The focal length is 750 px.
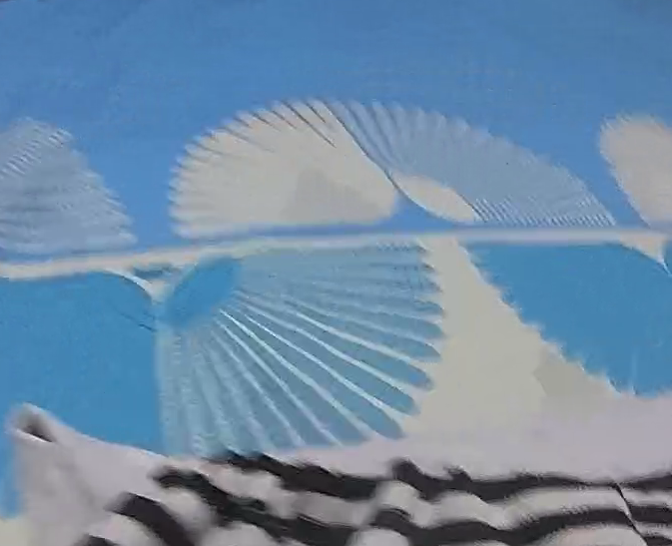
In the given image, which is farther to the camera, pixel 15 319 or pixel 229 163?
pixel 229 163

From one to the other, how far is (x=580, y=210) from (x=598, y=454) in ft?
0.671

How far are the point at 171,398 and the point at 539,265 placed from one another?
226 millimetres

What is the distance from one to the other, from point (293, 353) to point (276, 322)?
2.1 cm

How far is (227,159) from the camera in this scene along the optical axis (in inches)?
17.73

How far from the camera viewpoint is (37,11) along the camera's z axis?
0.611 meters

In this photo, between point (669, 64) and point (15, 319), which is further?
point (669, 64)

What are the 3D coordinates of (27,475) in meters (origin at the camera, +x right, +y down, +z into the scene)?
(-0.115, 0.072, 0.250)

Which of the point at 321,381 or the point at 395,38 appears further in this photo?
the point at 395,38

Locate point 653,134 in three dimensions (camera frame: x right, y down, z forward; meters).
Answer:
(0.267, -0.128, 0.586)

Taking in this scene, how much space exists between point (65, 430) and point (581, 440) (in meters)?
0.222

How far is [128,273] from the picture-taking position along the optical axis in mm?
357

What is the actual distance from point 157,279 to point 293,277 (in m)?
0.067

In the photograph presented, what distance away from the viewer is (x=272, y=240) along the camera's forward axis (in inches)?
15.50

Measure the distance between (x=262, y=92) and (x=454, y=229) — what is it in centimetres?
18.7

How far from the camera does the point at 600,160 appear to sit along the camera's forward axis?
1.741ft

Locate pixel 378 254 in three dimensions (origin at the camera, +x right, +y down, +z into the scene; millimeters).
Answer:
(23, -10, 399)

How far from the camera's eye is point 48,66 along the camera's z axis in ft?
1.731

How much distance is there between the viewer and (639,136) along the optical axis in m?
0.578

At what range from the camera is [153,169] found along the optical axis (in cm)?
43.1

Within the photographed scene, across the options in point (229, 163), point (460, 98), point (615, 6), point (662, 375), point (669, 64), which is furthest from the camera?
point (615, 6)

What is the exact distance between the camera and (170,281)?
357 mm

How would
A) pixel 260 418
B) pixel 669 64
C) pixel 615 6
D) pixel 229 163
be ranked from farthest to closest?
1. pixel 615 6
2. pixel 669 64
3. pixel 229 163
4. pixel 260 418
